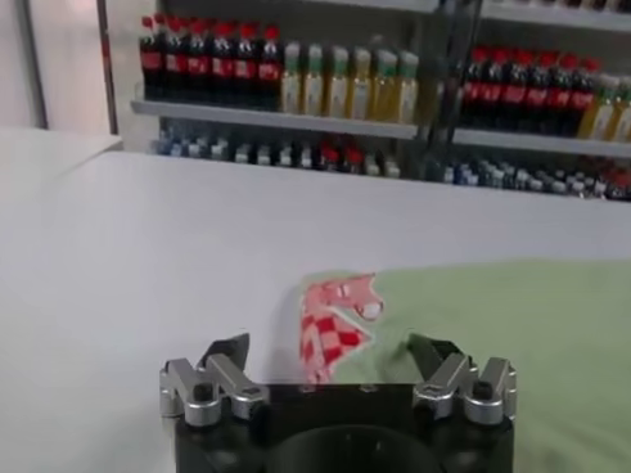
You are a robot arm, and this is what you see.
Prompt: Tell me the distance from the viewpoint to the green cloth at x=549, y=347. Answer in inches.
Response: 11.1

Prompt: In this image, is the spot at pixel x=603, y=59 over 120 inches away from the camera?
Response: no

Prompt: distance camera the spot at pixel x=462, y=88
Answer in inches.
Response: 46.7

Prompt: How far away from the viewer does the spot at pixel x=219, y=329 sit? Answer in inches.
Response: 10.4

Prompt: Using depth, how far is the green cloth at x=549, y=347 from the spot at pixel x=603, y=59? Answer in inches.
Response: 68.8

